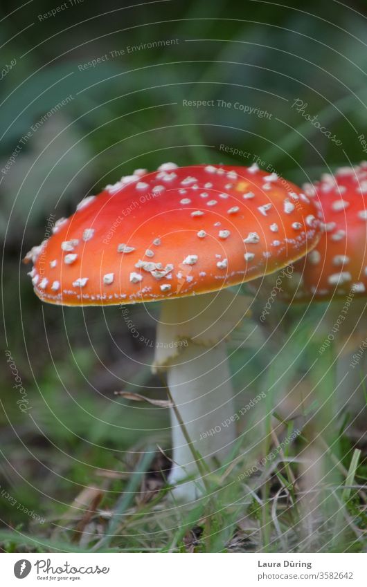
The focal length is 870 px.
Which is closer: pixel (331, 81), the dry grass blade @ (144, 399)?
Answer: dry grass blade @ (144, 399)
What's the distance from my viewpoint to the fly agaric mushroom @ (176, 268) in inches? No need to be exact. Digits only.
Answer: 12
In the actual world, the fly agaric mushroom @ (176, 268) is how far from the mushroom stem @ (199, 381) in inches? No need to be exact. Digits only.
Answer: 3
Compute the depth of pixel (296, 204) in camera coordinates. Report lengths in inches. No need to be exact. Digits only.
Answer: 13
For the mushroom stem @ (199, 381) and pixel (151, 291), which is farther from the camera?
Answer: mushroom stem @ (199, 381)
